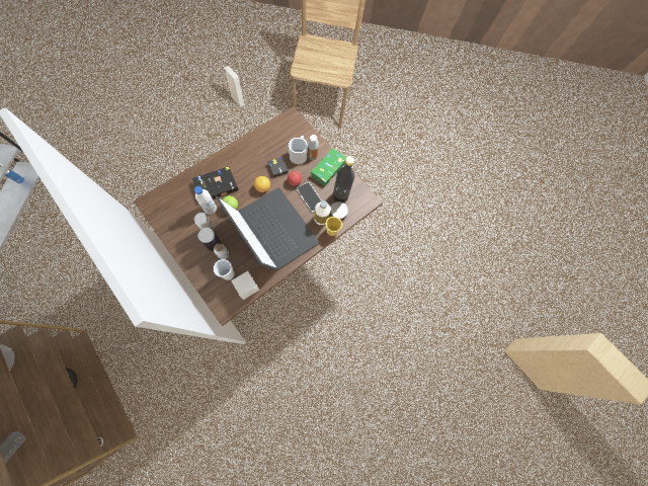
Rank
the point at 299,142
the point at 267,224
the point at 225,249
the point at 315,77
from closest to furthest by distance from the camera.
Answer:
the point at 225,249 < the point at 267,224 < the point at 299,142 < the point at 315,77

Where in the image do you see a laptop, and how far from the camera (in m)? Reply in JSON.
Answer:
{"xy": [272, 229], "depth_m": 1.422}

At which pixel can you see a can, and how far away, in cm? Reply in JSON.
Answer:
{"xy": [209, 238], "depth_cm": 127.4}

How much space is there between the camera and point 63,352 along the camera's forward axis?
1.822 metres

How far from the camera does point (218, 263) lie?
50.00 inches

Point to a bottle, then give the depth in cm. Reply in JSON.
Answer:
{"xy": [322, 213], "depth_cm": 135.3}

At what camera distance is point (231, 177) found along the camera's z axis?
1470 mm

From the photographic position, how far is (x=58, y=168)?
3.005 feet

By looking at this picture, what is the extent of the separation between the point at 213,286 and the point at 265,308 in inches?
33.89

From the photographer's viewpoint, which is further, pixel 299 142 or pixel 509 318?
pixel 509 318

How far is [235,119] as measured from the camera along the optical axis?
2.626 m

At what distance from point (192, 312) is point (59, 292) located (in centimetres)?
150.0

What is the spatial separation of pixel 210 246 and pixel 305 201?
0.463 m

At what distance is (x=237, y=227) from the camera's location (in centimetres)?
120.9

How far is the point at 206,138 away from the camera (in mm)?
2550

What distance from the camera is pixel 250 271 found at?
1366mm

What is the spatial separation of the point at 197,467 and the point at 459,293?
6.478ft

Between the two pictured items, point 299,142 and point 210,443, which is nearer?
point 299,142

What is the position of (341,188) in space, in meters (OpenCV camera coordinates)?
(0.076, -0.232, 1.374)

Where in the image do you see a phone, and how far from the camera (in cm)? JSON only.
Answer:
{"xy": [309, 195], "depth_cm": 149.3}

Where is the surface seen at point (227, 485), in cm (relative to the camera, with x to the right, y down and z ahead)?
(-54.8, 137.5, 181.8)
